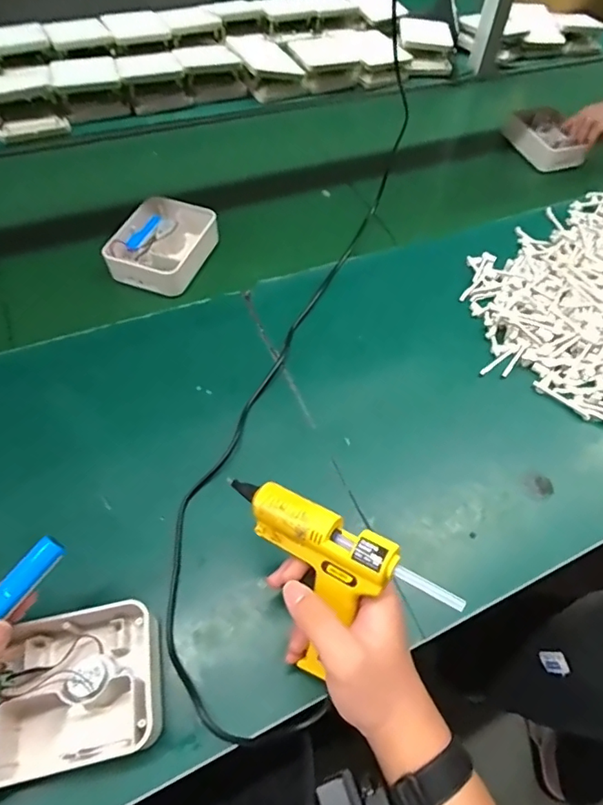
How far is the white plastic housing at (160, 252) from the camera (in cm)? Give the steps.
Edges: (189, 203), (133, 286)
Real size ≈ 12.8 cm
Size in pixels = √((189 - 133)² + (286 - 203)²) = 100 px
Focal length ≈ 510 px
Distance from the camera = focal length × real size / size in pixels = 510 × 12.8 / 100 = 65.3 cm
